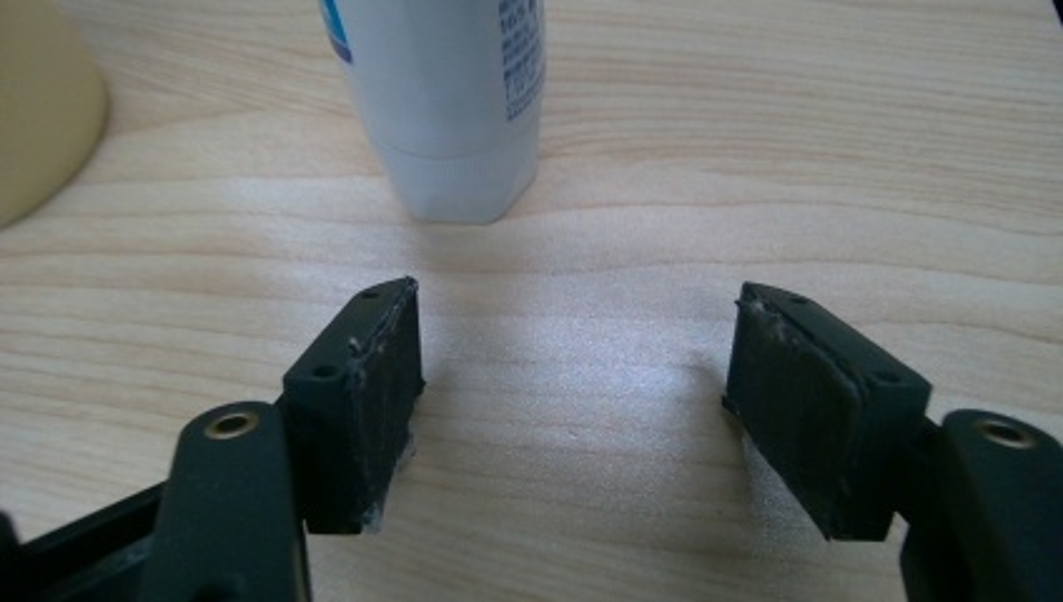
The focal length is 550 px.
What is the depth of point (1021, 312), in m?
0.117
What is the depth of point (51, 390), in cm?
10.8
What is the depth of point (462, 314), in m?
0.116
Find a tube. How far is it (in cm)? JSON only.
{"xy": [439, 101], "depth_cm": 8.9}
